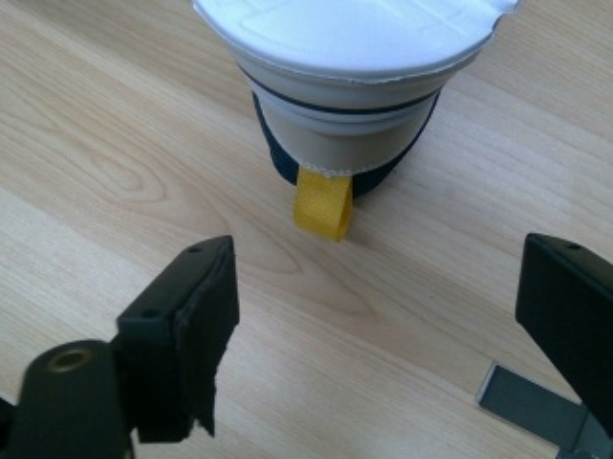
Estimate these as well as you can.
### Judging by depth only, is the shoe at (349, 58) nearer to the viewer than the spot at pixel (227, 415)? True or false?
true

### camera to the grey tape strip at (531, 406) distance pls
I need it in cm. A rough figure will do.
18 centimetres

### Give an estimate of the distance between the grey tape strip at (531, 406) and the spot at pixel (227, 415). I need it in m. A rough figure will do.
0.14 metres

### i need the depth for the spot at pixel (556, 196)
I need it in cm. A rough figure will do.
19 centimetres

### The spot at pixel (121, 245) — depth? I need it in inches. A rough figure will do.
8 inches

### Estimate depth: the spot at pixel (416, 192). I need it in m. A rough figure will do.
0.20 metres

